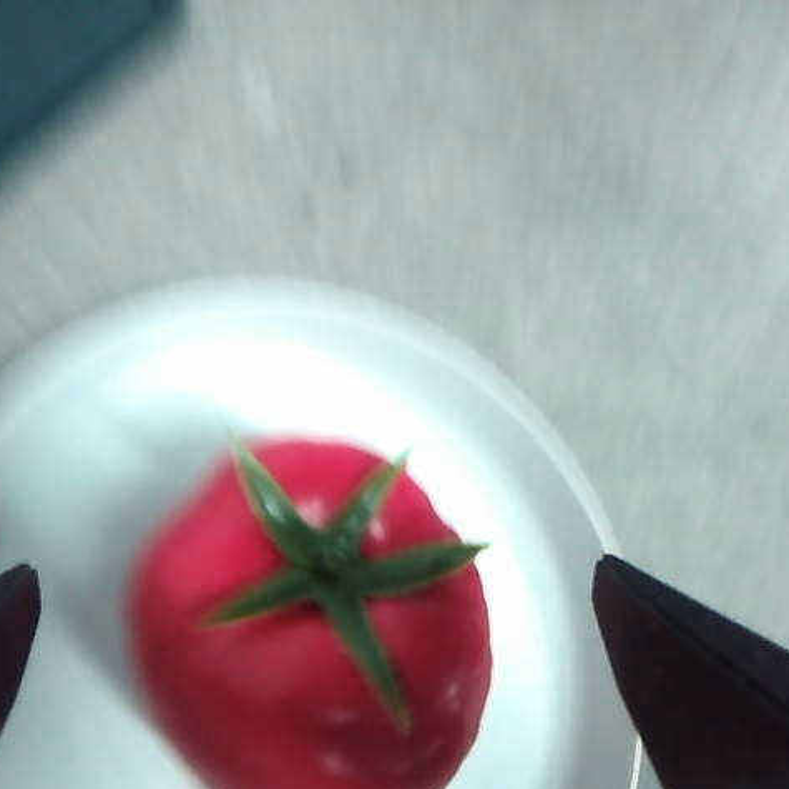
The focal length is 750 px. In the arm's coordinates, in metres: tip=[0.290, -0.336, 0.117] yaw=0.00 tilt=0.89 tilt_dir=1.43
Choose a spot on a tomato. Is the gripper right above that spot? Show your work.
Tomato: pixel (314, 656)
Spot straight below the gripper: (300, 624)
Gap right in the picture ≈ 0.003 m
Gap up in the picture ≈ -0.006 m
Picture right, in the arm's axes = (cos(yaw), sin(yaw)) = (cos(0.00), sin(0.00)) = (1.000, 0.000)
Picture up, in the arm's axes = (-sin(yaw), cos(yaw)) = (0.000, 1.000)
Move = gap right × picture right + gap up × picture up = 0.003 × (1.000, 0.000) + (-0.006) × (0.000, 1.000) = (0.003, -0.006) m
Goal = tip + move = (0.290, -0.336) + (0.003, -0.006) = (0.293, -0.342) m
Length of the move = √(0.003² + (-0.006)²) = 0.007 m
Lined up (within 0.02 m)? 0.007 < 0.02, so yes
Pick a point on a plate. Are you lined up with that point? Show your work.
Plate: pixel (93, 431)
Spot straight below the gripper: (300, 624)
Gap right in the picture ≈ -0.051 m
Gap up in the picture ≈ 0.062 m
Picture right, in the arm's axes = (cos(yaw), sin(yaw)) = (cos(0.00), sin(0.00)) = (1.000, 0.000)
Picture up, in the arm's axes = (-sin(yaw), cos(yaw)) = (0.000, 1.000)
Move = gap right × picture right + gap up × picture up = -0.051 × (1.000, 0.000) + 0.062 × (0.000, 1.000) = (-0.051, 0.062) m
Goal = tip + move = (0.290, -0.336) + (-0.051, 0.062) = (0.239, -0.274) m
Length of the move = √((-0.051)² + 0.062²) = 0.080 m
Lined up (within 0.02 m)? 0.080 ≥ 0.02, so no
